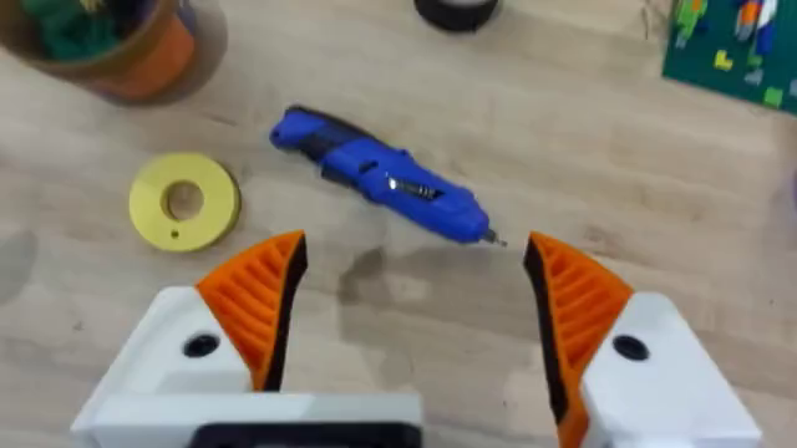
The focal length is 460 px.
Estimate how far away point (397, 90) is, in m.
0.44
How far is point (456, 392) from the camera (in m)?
0.40
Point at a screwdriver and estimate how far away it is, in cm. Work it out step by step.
Position in the image: (379, 178)
Edge pixels: (279, 121), (491, 227)
Apparent size = √((491 - 279)² + (227 - 121)²) = 237 px
Real size ≈ 20.2 cm
Depth = focal length · real size / apparent size = 460 · 20.2 / 237 = 39.2 cm
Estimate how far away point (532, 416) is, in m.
0.40
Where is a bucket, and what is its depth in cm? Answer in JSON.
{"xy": [121, 49], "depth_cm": 32.5}
